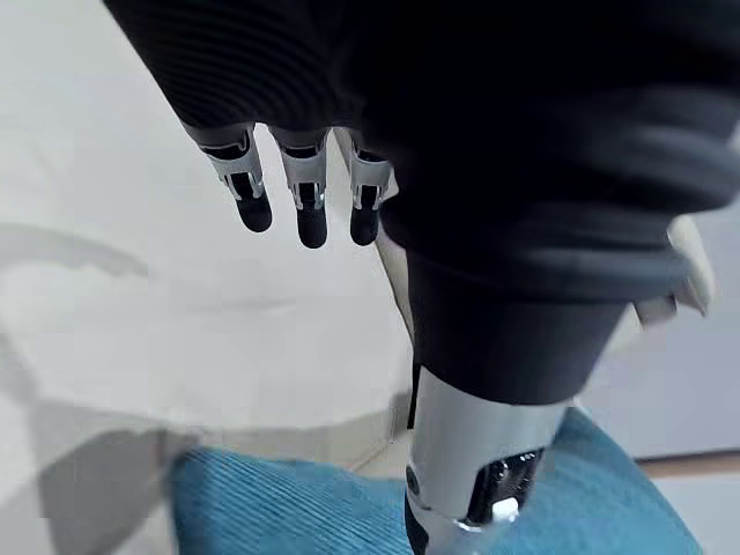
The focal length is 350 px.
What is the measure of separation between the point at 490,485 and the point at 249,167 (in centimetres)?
12.4

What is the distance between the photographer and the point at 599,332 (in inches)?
2.18

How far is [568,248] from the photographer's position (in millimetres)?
48

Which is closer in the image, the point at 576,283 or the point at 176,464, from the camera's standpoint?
the point at 576,283

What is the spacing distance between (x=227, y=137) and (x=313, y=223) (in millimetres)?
81

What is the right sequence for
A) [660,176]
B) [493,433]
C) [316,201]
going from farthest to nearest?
[316,201]
[493,433]
[660,176]

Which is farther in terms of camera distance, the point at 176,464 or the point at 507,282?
the point at 176,464

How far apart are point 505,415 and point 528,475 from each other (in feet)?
0.061

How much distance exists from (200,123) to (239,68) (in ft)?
0.089

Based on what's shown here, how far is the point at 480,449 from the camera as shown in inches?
2.60

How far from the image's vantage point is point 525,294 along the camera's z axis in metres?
0.052

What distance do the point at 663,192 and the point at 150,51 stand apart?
0.274 feet

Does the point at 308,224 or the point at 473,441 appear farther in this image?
the point at 308,224

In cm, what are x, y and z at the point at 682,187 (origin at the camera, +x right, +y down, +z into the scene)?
(3.9, -1.3, 4.4)

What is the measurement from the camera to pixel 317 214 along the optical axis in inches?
6.69

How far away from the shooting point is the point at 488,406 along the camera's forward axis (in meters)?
0.062

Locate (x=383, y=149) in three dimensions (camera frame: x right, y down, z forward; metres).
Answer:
(0.001, -0.023, 0.058)

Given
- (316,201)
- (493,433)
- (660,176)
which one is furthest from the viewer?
(316,201)

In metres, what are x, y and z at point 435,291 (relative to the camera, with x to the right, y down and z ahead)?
(0.010, 0.001, 0.061)

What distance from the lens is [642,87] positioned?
0.130ft

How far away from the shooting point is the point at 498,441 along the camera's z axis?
0.211 ft

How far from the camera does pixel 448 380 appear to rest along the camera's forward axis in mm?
65
